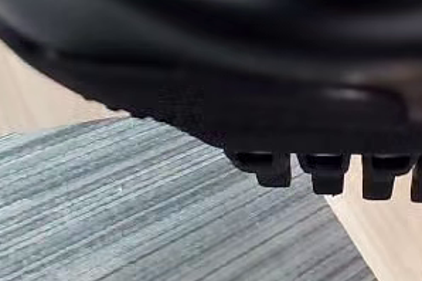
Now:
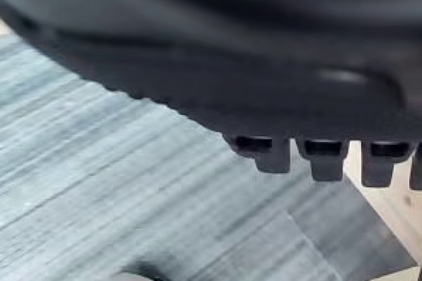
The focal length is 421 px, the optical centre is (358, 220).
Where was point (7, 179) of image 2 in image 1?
[47, 262]
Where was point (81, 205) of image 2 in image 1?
out of view
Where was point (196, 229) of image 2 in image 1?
out of view
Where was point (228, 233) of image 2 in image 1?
out of view
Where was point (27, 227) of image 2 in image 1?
out of view
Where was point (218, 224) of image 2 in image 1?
out of view
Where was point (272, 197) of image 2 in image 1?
out of view
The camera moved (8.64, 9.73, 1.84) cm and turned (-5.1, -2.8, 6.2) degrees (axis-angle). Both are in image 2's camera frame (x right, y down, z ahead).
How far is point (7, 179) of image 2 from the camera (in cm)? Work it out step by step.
In image 1: (47, 262)
Lens distortion: small
With the camera's turn undone = (47, 262) rotated by (5.1, 2.8, -6.2) degrees = (84, 255)
Disparity in x = 84 - 7 = 77 px
Pixels from centre = 84 - 358 = -274 px
Depth = (focal length * move right - pixels from centre * move ahead) / disparity = (421 * 8.64 - (-274) * 1.84) / 77 = (3637.44 - (-504.16)) / 77 = 4141.6 / 77 = 53.8 cm
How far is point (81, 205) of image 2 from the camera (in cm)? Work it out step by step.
In image 1: out of view, so can't triangulate
Depth by eye: about 55.6 cm
